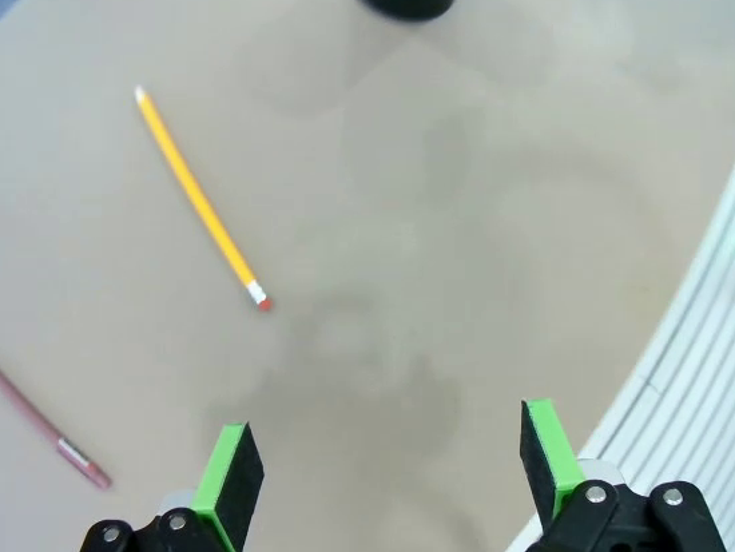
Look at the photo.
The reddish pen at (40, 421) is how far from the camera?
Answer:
27.5 cm.
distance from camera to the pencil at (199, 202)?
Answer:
30.0 cm.
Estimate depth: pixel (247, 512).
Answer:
12.1 cm.
